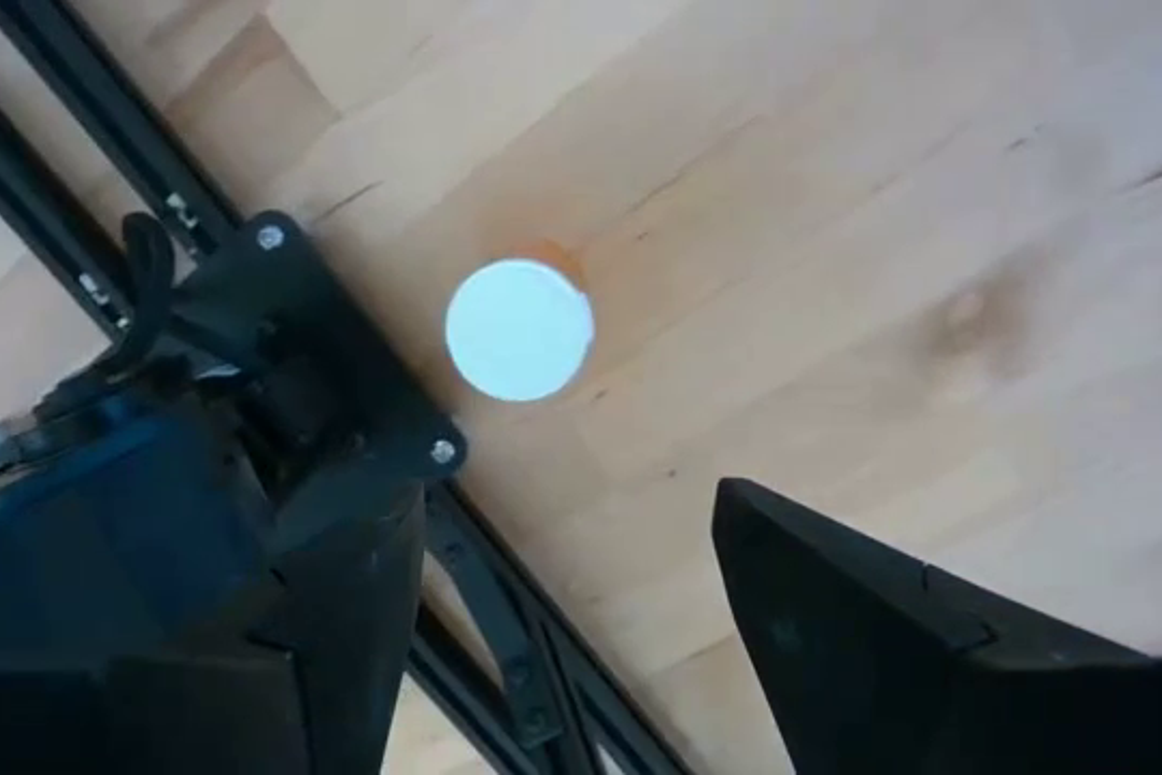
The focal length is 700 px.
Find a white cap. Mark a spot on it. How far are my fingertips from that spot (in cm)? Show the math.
Where the fingertips would meet: pixel (563, 516), depth: about 11.0 cm
White cap: pixel (519, 330), depth: about 22.3 cm
Forward = object depth - fingertip depth = 22.3 - 11.0 = 11.3 cm
Right of the fingertips: about -0.3 cm
Down from the fingertips: about -3.9 cm
Straight-line distance = sqrt(forward^2 + right^2 + down^2) = sqrt(11.3^2 + (-0.3)^2 + (-3.9)^2) = 12.0 cm
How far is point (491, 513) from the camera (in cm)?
32.2
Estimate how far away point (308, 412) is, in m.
0.261
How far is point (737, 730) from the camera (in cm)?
34.6
